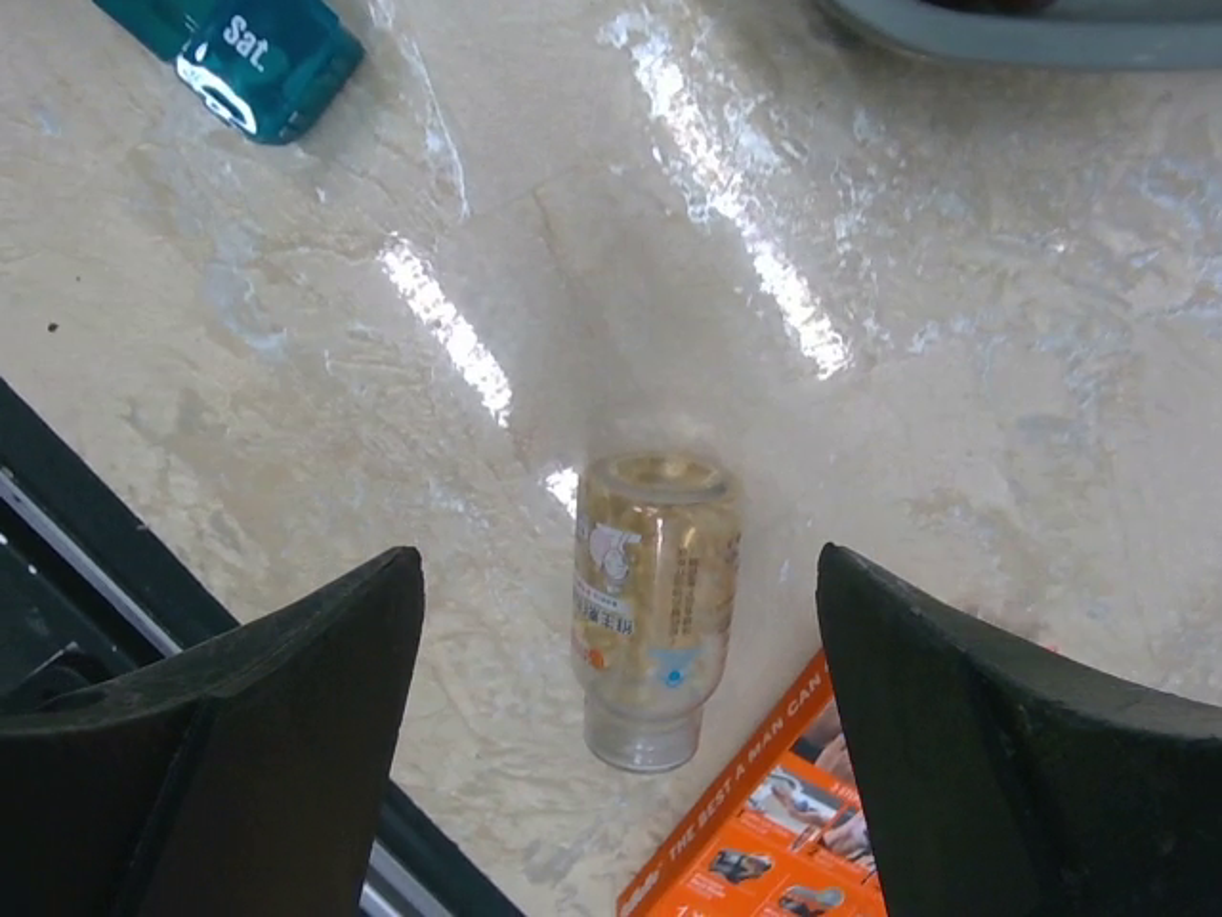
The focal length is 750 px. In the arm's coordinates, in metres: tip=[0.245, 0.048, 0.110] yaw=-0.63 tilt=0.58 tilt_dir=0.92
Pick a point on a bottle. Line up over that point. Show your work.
Bottle: at (659, 526)
Where the gripper would land: (618, 431)
Offset right in the picture ≈ 0.011 m
Offset up in the picture ≈ -0.015 m
Picture right, in the arm's axes = (cos(yaw), sin(yaw)) = (cos(-0.63), sin(-0.63)) = (0.808, -0.589)
Picture up, in the arm's axes = (-sin(yaw), cos(yaw)) = (0.589, 0.808)
Move = offset right * picture right + offset up * picture up = 0.011 * (0.808, -0.589) + (-0.015) * (0.589, 0.808) = (0.000, -0.019) m
New position = tip + move = (0.245, 0.048) + (0.000, -0.019) = (0.245, 0.029) m
Length of the move = sqrt(0.000^2 + (-0.019)^2) = 0.019 m
Lined up to begin with (within 0.02 m)? 0.019 < 0.02, so yes
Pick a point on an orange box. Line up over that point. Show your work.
Orange box: at (774, 841)
Where the gripper would land: (618, 431)
Offset right in the picture ≈ 0.056 m
Offset up in the picture ≈ -0.148 m
Picture right, in the arm's axes = (cos(yaw), sin(yaw)) = (cos(-0.63), sin(-0.63)) = (0.808, -0.589)
Picture up, in the arm's axes = (-sin(yaw), cos(yaw)) = (0.589, 0.808)
Move = offset right * picture right + offset up * picture up = 0.056 * (0.808, -0.589) + (-0.148) * (0.589, 0.808) = (-0.042, -0.153) m
New position = tip + move = (0.245, 0.048) + (-0.042, -0.153) = (0.203, -0.105) m
Length of the move = sqrt((-0.042)^2 + (-0.153)^2) = 0.159 m
Lined up to begin with (within 0.02 m)? 0.159 >= 0.02, so no
